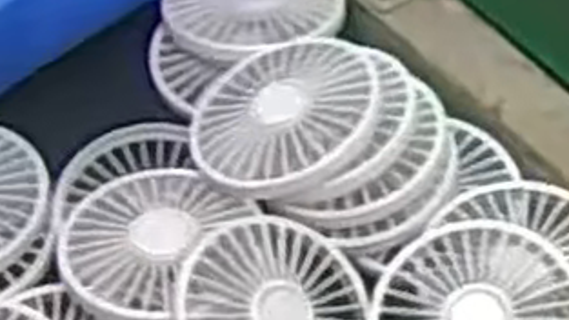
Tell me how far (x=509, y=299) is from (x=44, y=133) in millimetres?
236

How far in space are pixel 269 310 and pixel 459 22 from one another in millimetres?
211

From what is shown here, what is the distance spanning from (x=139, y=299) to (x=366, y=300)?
3.83 inches

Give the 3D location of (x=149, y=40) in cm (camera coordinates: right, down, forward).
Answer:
(-6.8, -6.0, 69.3)

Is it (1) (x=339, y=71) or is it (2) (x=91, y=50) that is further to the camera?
(2) (x=91, y=50)

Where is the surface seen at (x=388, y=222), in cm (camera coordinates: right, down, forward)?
(4.6, 2.8, 60.3)

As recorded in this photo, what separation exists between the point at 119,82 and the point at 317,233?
14.8cm

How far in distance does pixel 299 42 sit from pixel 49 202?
0.456ft

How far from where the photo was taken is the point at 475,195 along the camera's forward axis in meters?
0.606

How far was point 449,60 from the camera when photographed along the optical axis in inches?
26.98

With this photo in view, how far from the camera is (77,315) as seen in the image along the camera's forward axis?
0.594 m

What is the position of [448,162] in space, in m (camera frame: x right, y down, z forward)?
(0.074, 0.001, 0.613)

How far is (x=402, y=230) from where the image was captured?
0.601m

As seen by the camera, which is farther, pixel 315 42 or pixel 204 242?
pixel 315 42

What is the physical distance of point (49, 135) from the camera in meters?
0.650

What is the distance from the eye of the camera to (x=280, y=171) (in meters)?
0.610

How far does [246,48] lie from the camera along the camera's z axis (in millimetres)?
665

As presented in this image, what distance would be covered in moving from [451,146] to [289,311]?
11.5 centimetres

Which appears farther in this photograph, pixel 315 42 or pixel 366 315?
pixel 315 42

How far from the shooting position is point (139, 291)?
577 millimetres

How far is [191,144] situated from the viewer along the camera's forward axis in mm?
618
